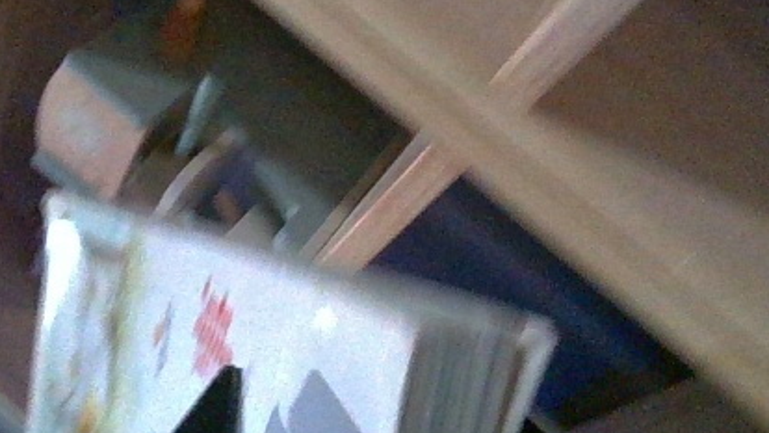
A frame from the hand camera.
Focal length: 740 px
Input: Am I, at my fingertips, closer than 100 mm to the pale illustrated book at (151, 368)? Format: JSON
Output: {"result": true}
